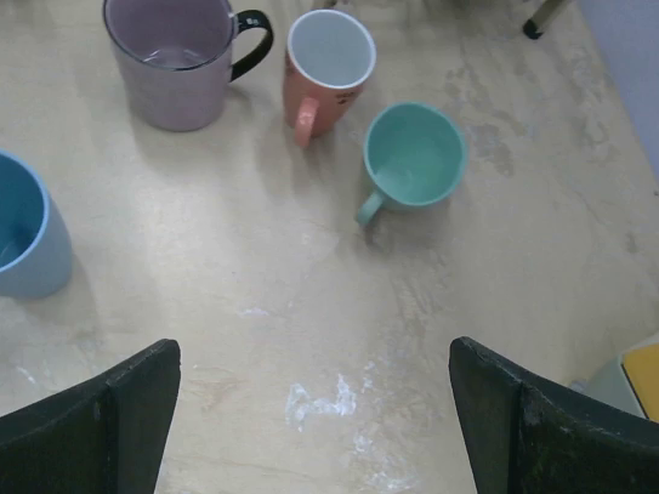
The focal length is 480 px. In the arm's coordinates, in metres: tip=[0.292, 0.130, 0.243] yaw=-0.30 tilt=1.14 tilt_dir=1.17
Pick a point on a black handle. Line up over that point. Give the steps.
Black handle: pixel (249, 18)
Spot straight below the gripper: (250, 388)
Offset right in the picture: about -0.016 m
Offset up in the picture: about 0.268 m
Picture right, in the arm's axes = (cos(yaw), sin(yaw)) = (cos(-0.30), sin(-0.30)) = (0.955, -0.296)
Picture up, in the arm's axes = (-sin(yaw), cos(yaw)) = (0.296, 0.955)
Move = offset right * picture right + offset up * picture up = -0.016 * (0.955, -0.296) + 0.268 * (0.296, 0.955) = (0.064, 0.261) m
Target = tip + move = (0.292, 0.130) + (0.064, 0.261) = (0.356, 0.391) m
Length of the move = sqrt(0.064^2 + 0.261^2) = 0.269 m
Lined up before moving (within 0.02 m)? 0.269 >= 0.02, so no
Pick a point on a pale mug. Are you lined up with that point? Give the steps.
Pale mug: pixel (331, 51)
Spot straight below the gripper: (250, 388)
Offset right in the picture: about 0.052 m
Offset up in the picture: about 0.262 m
Picture right, in the arm's axes = (cos(yaw), sin(yaw)) = (cos(-0.30), sin(-0.30)) = (0.955, -0.296)
Picture up, in the arm's axes = (-sin(yaw), cos(yaw)) = (0.296, 0.955)
Move = offset right * picture right + offset up * picture up = 0.052 * (0.955, -0.296) + 0.262 * (0.296, 0.955) = (0.127, 0.235) m
Target = tip + move = (0.292, 0.130) + (0.127, 0.235) = (0.419, 0.365) m
Length of the move = sqrt(0.127^2 + 0.235^2) = 0.267 m
Lined up (within 0.02 m)? 0.267 >= 0.02, so no
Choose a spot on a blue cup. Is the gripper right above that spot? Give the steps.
Blue cup: pixel (415, 146)
Spot straight below the gripper: (250, 388)
Offset right in the picture: about 0.137 m
Offset up in the picture: about 0.210 m
Picture right, in the arm's axes = (cos(yaw), sin(yaw)) = (cos(-0.30), sin(-0.30)) = (0.955, -0.296)
Picture up, in the arm's axes = (-sin(yaw), cos(yaw)) = (0.296, 0.955)
Move = offset right * picture right + offset up * picture up = 0.137 * (0.955, -0.296) + 0.210 * (0.296, 0.955) = (0.193, 0.160) m
Target = tip + move = (0.292, 0.130) + (0.193, 0.160) = (0.485, 0.290) m
Length of the move = sqrt(0.193^2 + 0.160^2) = 0.251 m
Lined up (within 0.02 m)? 0.251 >= 0.02, so no
